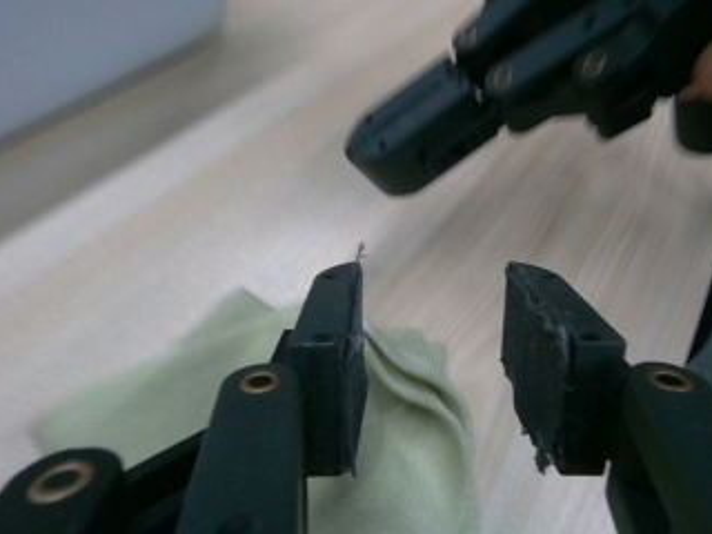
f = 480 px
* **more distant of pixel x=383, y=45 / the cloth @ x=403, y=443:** pixel x=383, y=45
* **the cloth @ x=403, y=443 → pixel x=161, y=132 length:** 14.7 centimeters
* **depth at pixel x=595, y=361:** 6.8 centimeters
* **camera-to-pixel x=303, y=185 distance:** 19.3 centimeters
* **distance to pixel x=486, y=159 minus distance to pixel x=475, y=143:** 9.0 centimeters
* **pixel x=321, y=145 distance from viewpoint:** 20.6 centimeters
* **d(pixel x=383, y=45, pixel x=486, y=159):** 8.6 centimeters
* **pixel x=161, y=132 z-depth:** 19.3 centimeters
